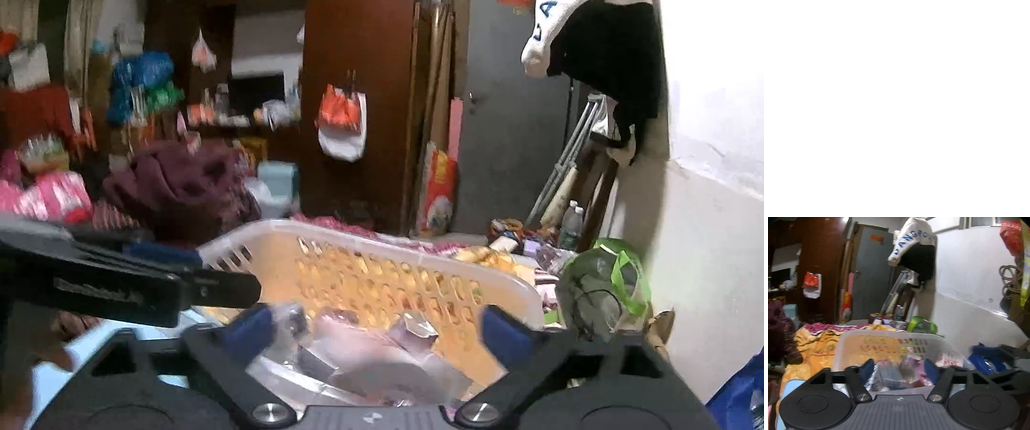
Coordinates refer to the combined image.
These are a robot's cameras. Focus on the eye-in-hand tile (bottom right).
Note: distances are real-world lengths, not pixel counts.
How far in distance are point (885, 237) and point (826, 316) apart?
1946 mm

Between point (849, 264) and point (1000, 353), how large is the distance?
262.2 cm

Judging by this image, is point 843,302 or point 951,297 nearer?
point 951,297

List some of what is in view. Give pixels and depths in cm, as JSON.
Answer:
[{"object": "orange blanket", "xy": [815, 344], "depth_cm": 75.3}, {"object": "grey door", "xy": [872, 274], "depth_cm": 221.7}, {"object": "translucent white plastic basket", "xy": [892, 338], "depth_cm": 32.2}, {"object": "green bag", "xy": [922, 325], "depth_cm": 88.3}, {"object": "white wall", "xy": [972, 291], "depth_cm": 72.8}]

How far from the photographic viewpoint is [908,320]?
160.3cm

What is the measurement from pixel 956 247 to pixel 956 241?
7.3 centimetres

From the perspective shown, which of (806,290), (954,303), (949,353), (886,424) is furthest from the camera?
(806,290)

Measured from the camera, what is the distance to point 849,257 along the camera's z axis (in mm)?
1919

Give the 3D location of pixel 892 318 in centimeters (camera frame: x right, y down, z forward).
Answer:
(-8.5, -19.5, 164.7)

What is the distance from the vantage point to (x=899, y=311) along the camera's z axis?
1.529 metres

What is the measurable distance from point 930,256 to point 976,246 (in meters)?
0.528

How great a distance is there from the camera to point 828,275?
164.6 centimetres

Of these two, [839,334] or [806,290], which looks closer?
[839,334]

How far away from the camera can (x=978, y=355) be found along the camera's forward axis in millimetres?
603

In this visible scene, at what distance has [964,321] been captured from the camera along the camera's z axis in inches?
32.15

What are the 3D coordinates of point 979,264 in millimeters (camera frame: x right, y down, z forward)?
(578, -493, 624)

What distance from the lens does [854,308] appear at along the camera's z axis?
238.3 cm

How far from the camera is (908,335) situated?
1.086 feet
